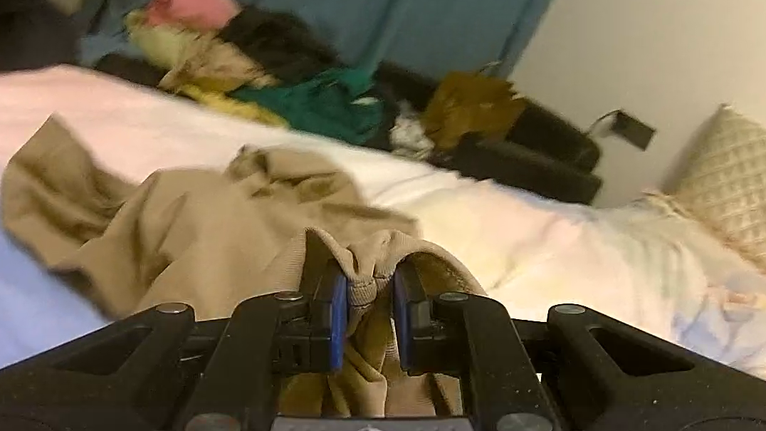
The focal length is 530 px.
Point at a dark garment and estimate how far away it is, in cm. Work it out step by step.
Pixel: (280, 42)
Opposite edges: (239, 13), (321, 73)
Span in pixels = sqrt((321 - 239)^2 + (73 - 13)^2) = 102 px
True span ≈ 28.5 cm
Distance = focal length * true span / span in pixels = 530 * 28.5 / 102 = 148.1 cm
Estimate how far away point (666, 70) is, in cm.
168.7
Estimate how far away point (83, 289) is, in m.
0.283
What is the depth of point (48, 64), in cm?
49.6
